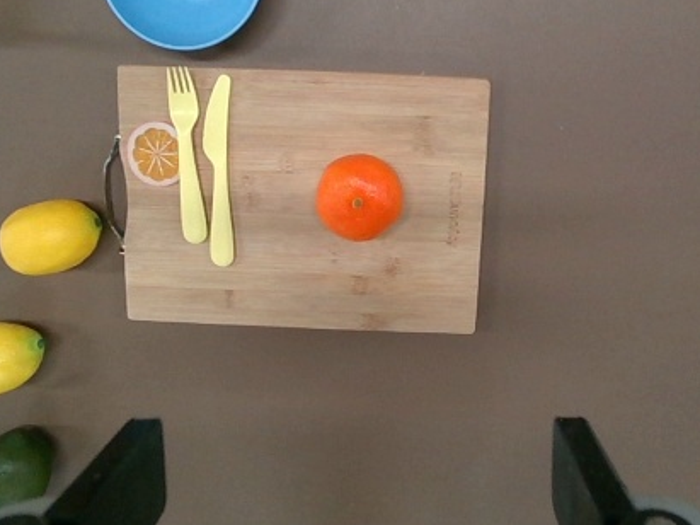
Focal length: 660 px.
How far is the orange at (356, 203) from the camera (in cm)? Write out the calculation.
Actual size ≈ 7.2 cm
Opposite edges: (341, 235), (379, 159)
Size in pixels = √((379 − 341)² + (235 − 159)²) = 85 px
Distance from the camera = focal length × actual size ÷ size in pixels = 660 × 7.2 ÷ 85 = 55.9 cm
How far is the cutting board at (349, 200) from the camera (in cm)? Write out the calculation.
Actual size ≈ 32.3 cm
Opposite edges: (129, 191), (483, 207)
Size in pixels = √((483 − 129)² + (207 − 191)²) = 354 px
Distance from the camera = focal length × actual size ÷ size in pixels = 660 × 32.3 ÷ 354 = 60.2 cm
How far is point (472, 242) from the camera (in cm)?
60.9
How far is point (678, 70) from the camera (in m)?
0.59
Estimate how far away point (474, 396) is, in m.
0.65
